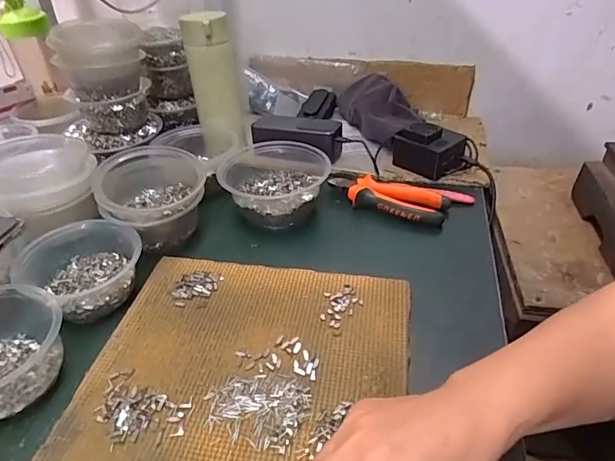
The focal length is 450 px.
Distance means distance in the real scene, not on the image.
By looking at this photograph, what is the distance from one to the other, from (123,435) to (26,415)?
0.316 feet

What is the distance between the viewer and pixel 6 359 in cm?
38.6

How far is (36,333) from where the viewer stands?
420mm

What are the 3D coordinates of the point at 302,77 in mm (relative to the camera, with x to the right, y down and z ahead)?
(-9, -276, 814)

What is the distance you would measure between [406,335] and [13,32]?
2.501ft

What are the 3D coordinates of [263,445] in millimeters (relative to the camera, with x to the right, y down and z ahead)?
(-32, 157, 328)

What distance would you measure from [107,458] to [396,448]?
215mm

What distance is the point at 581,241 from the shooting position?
1.749 ft

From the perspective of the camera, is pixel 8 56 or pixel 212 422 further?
pixel 8 56

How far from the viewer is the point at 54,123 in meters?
0.660

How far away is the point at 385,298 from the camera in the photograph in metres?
0.438

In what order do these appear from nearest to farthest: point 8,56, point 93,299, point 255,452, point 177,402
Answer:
point 255,452
point 177,402
point 93,299
point 8,56

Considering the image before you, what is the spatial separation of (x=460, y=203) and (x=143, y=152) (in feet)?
1.291

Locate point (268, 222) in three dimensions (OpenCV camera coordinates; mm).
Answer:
(-48, -10, 552)

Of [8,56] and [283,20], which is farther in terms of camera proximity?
[283,20]

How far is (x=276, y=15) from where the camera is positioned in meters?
1.096

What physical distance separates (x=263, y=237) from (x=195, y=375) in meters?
0.213

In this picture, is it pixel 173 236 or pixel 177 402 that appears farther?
pixel 173 236

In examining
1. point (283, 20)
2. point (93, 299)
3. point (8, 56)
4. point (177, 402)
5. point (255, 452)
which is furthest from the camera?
point (283, 20)

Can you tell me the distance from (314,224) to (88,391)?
30.3 centimetres

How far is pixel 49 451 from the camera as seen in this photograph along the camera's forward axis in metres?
0.331

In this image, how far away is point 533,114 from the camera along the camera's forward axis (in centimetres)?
72.2

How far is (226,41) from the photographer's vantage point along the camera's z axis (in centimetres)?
60.9
